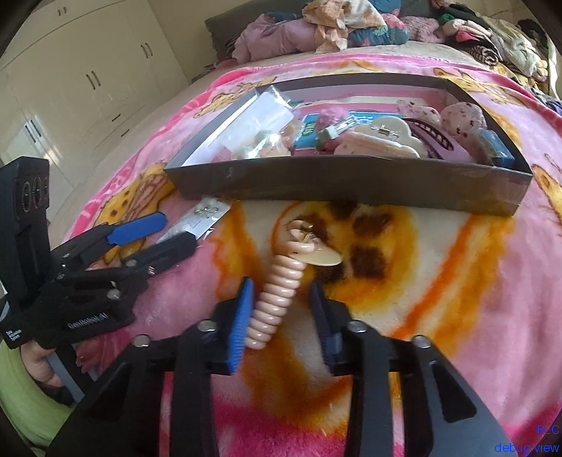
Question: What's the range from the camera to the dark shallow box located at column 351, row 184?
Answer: Close to 0.130 m.

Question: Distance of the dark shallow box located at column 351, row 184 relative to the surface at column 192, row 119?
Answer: Estimated: 0.449 m.

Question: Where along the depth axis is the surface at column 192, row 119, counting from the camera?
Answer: Around 0.435 m.

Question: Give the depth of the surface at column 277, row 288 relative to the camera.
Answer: Somewhere near 0.110 m.

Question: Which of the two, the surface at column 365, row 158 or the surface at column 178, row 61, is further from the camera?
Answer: I think the surface at column 178, row 61.

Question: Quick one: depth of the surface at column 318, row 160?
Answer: Around 0.123 m.

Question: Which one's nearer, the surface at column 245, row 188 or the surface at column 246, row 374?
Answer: That's the surface at column 246, row 374.

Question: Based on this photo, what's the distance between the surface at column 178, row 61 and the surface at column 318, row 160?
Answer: Looks like 3.122 m.

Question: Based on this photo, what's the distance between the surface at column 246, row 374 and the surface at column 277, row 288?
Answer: My estimate is 0.052 m.

